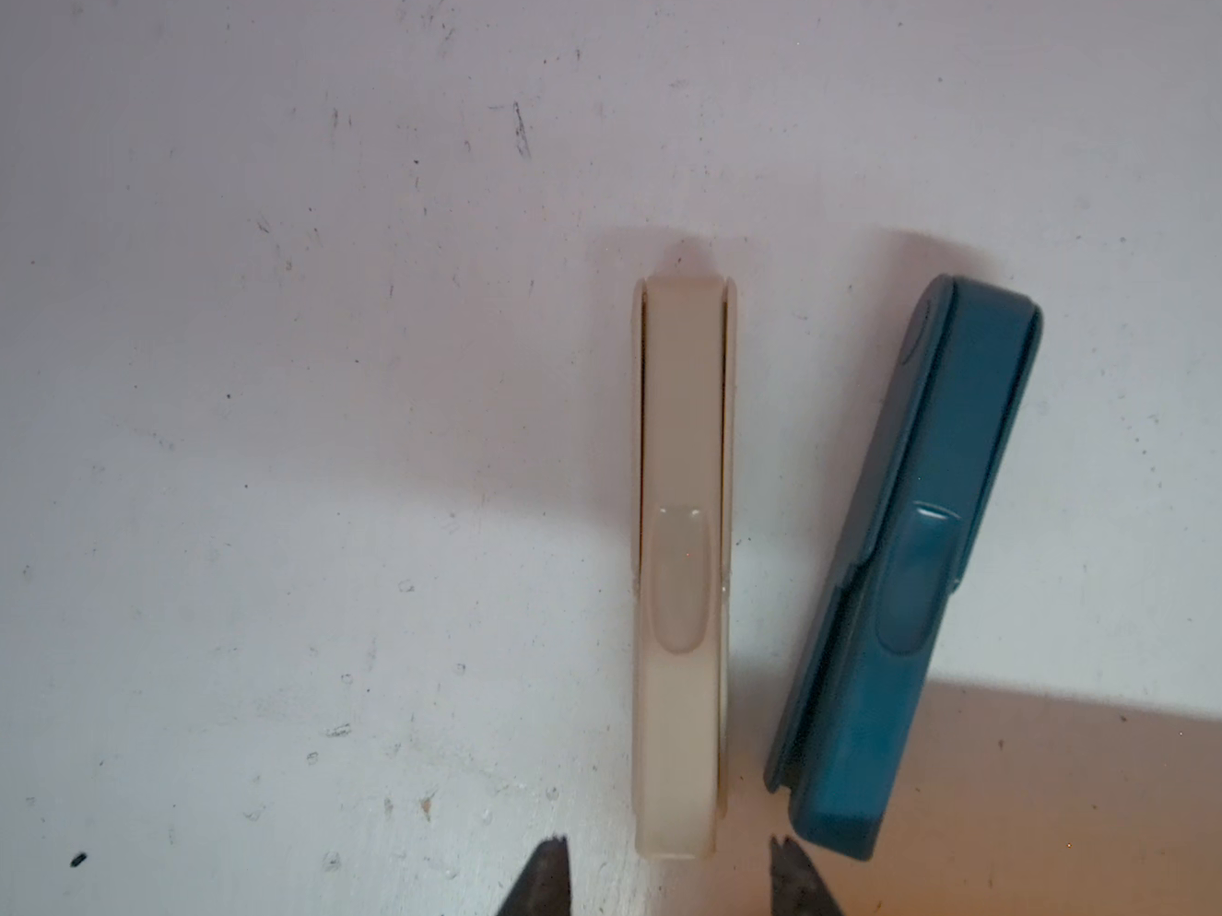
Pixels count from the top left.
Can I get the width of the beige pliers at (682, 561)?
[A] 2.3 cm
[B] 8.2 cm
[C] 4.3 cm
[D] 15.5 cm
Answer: [A] 2.3 cm
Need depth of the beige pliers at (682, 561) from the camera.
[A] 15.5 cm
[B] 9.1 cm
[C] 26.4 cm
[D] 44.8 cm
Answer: [A] 15.5 cm
